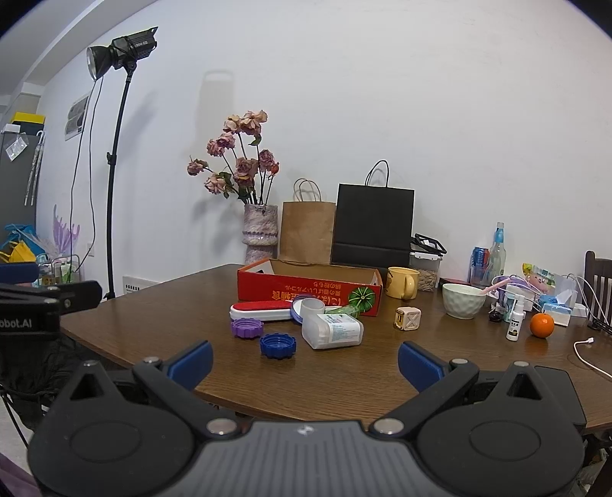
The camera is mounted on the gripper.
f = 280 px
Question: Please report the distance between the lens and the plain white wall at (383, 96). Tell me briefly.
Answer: 89.7 cm from the camera.

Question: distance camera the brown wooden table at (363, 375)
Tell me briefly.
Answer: Maybe 36.8 cm.

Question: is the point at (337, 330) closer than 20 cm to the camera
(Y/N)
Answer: N

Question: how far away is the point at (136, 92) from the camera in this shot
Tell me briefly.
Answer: Depth: 119.3 cm.

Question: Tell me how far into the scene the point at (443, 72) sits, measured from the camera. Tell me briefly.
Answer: 80.8 cm.

